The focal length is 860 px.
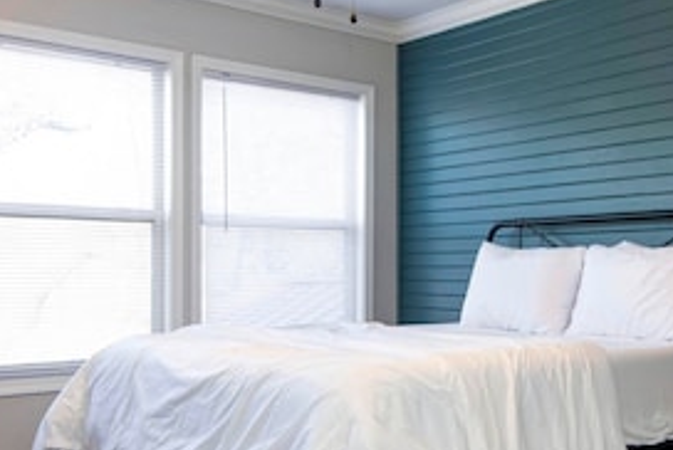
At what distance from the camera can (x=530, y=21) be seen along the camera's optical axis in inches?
195

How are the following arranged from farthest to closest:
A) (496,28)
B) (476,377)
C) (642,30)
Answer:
(496,28) → (642,30) → (476,377)

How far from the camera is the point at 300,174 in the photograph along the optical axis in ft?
18.1

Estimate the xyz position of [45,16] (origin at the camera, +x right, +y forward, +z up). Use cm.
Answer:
(-145, 462, 105)

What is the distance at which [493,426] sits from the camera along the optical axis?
8.01 ft

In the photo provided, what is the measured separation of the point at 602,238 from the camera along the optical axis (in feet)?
14.6

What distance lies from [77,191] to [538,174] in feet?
8.20

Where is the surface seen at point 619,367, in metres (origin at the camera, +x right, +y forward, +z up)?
(1.01, 2.94, -0.51)

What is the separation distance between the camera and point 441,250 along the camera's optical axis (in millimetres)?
5545

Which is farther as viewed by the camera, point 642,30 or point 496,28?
point 496,28

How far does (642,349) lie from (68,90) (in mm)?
3220

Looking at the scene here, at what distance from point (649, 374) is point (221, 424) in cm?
155

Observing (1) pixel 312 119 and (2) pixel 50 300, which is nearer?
(2) pixel 50 300

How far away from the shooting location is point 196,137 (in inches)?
198

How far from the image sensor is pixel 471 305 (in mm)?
4415

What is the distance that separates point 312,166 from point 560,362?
10.3 ft

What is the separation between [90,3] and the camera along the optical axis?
15.6ft

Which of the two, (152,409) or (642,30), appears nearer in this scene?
(152,409)

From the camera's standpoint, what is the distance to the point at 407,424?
2.25m

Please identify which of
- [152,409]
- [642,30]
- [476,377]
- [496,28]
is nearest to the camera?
[476,377]

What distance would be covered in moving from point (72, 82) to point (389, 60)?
215 centimetres

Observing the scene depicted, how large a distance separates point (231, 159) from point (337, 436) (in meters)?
3.25

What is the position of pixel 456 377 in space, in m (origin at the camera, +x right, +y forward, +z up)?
(0.34, 2.41, -0.44)
